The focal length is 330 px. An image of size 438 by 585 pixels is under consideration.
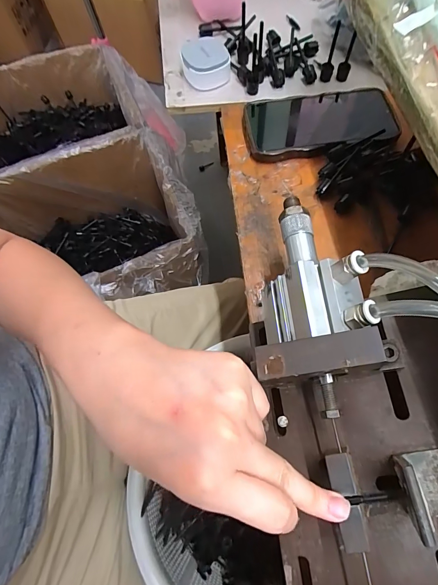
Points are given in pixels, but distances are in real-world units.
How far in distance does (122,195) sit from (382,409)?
2.635 ft

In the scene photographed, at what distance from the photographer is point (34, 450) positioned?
331mm

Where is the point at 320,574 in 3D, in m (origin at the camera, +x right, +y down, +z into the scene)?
(0.066, 0.178, 0.201)

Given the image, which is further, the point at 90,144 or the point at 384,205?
the point at 90,144

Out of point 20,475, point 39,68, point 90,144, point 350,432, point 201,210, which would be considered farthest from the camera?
point 201,210

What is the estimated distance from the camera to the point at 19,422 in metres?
0.32

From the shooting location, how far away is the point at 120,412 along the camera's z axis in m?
0.17

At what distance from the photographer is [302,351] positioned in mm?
181

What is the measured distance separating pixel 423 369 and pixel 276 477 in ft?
0.43

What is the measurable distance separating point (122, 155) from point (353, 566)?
0.80 m

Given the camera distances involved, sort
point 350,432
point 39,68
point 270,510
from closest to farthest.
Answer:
point 270,510 → point 350,432 → point 39,68

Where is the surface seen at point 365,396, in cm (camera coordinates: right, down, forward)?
(10.4, 7.3, 22.1)

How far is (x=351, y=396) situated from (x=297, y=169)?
0.24 m

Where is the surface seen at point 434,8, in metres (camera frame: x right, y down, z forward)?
(0.142, -0.185, 0.202)

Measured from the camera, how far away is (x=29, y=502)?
31.8 centimetres

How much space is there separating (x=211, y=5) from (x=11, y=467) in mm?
608

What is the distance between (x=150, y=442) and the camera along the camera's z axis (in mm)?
155

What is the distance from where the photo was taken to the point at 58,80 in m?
0.91

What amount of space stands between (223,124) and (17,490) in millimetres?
416

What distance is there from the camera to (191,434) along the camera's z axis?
0.489 ft

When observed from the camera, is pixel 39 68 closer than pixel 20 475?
No

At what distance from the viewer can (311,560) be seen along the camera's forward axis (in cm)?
20.4

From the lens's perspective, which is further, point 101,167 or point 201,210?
point 201,210
